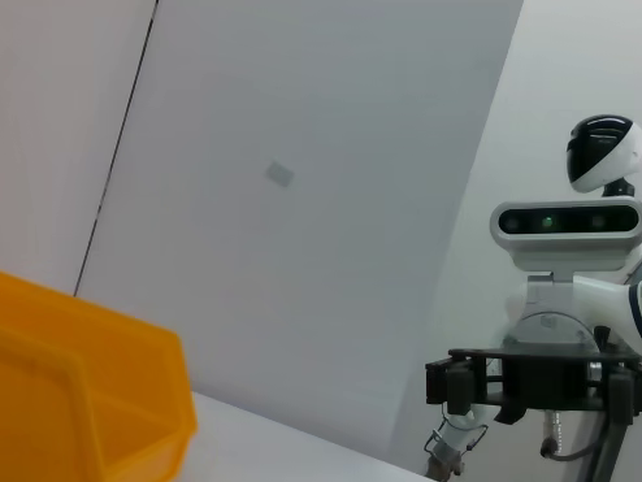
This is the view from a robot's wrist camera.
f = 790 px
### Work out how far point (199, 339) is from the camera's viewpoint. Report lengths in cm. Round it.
Somewhere near 91 centimetres.

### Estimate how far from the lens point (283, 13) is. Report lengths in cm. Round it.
Point (283, 13) sits about 89 centimetres away.

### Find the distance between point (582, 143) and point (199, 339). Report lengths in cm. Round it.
About 154 centimetres, straight-line.

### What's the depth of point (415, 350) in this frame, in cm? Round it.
About 87 centimetres from the camera.

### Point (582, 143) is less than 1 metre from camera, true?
No.

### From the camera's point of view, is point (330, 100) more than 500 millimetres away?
Yes.

